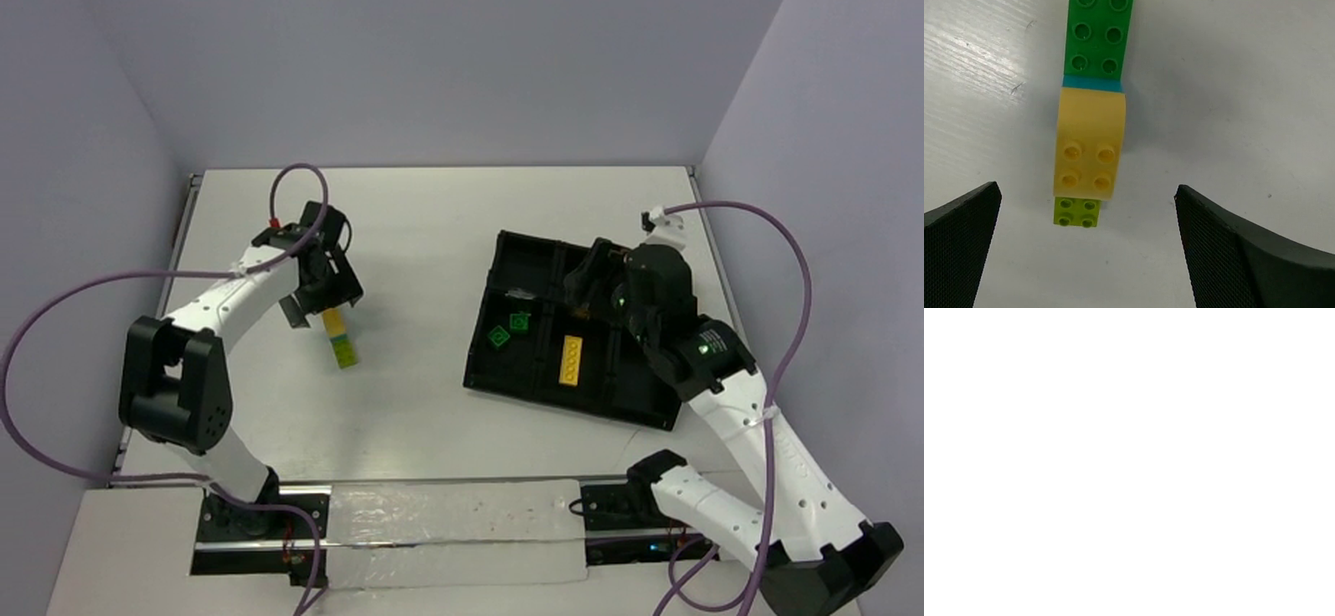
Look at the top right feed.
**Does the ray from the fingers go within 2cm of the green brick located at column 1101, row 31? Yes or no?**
No.

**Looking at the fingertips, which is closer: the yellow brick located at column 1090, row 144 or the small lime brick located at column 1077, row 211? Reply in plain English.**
Of the two candidates, the yellow brick located at column 1090, row 144 and the small lime brick located at column 1077, row 211, the one nearest the TCP is the yellow brick.

